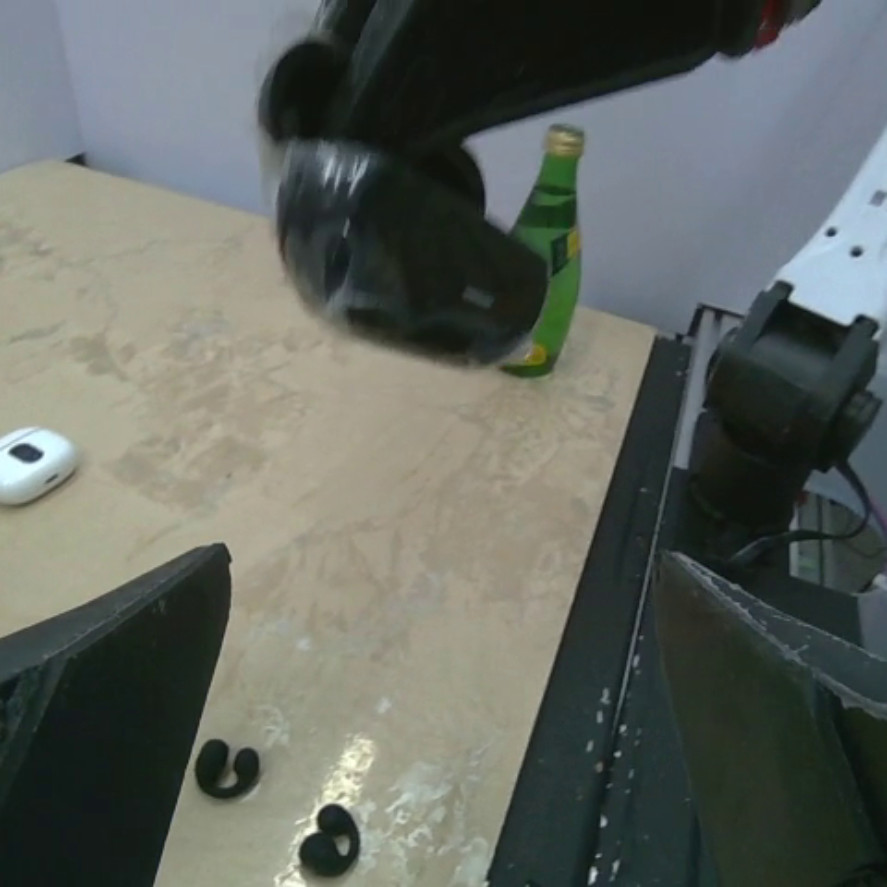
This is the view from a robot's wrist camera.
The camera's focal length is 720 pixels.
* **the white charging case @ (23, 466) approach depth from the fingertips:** 18.5 cm
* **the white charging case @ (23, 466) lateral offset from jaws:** 25.0 cm left
